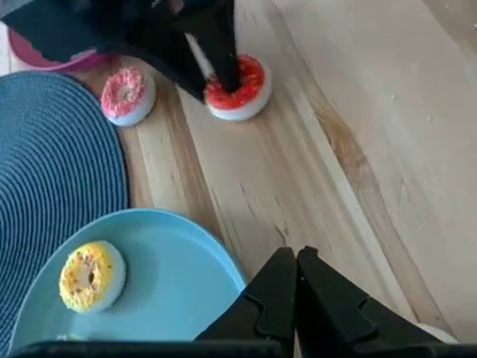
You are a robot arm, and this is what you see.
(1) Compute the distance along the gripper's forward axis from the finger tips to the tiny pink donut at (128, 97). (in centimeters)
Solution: 21.0 centimeters.
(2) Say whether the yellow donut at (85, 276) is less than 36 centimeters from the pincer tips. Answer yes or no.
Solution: Yes.
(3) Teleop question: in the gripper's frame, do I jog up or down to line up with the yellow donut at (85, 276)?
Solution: Down.
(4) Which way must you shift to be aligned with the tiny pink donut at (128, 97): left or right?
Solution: Left.
